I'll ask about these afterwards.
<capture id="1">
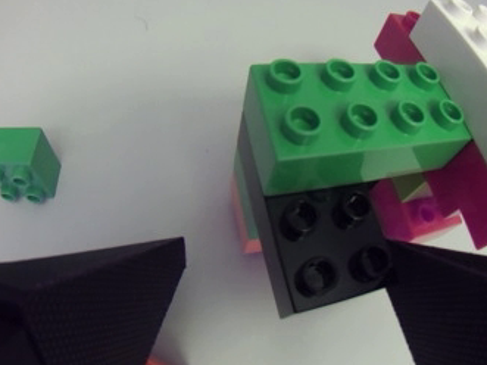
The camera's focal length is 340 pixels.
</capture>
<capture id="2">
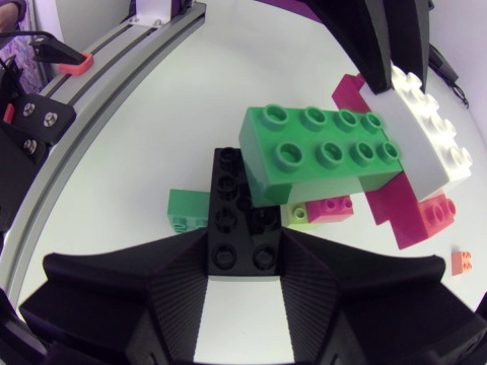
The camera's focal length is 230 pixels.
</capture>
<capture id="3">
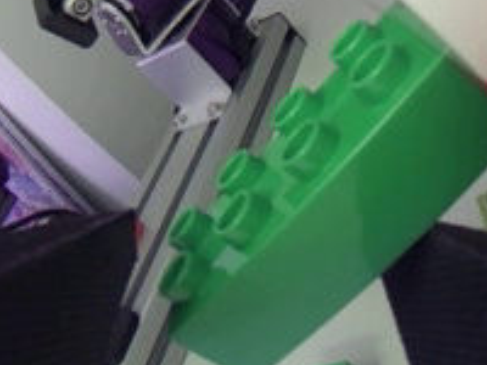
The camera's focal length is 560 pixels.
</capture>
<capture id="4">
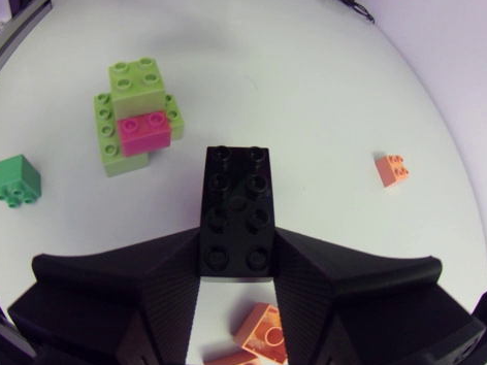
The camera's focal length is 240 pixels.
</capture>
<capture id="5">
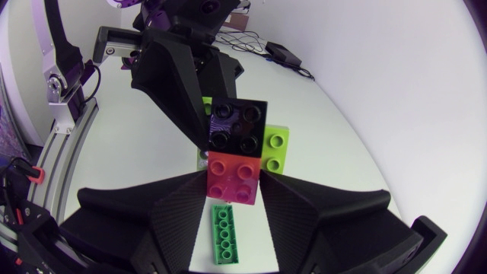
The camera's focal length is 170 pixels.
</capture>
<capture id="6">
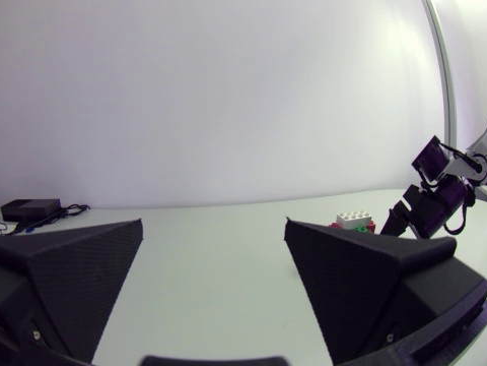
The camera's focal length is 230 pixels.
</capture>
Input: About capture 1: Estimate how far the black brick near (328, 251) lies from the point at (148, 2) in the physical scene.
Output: ~23.4 cm.
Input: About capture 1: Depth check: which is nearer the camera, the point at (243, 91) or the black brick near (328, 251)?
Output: The black brick near (328, 251).
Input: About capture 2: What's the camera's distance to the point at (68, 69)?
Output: ~16.2 cm.
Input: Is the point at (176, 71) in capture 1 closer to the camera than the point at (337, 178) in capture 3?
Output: No.
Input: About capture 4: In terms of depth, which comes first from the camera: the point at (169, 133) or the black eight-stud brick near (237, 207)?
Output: The black eight-stud brick near (237, 207).
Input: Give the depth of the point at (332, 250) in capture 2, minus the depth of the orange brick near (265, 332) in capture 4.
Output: -5.4 cm.
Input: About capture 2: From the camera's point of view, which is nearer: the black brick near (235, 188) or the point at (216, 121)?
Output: The black brick near (235, 188).
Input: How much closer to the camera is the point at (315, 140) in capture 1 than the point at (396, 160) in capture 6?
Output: 86.5 cm.
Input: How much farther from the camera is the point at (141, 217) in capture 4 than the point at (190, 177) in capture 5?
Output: 6.6 cm.
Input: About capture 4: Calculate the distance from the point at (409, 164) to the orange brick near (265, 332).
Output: ~28.9 cm.
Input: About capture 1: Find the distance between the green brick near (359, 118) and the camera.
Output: ~8.1 cm.
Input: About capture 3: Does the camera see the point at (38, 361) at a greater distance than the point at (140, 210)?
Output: No.
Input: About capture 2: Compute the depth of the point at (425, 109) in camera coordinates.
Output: ~7.4 cm.
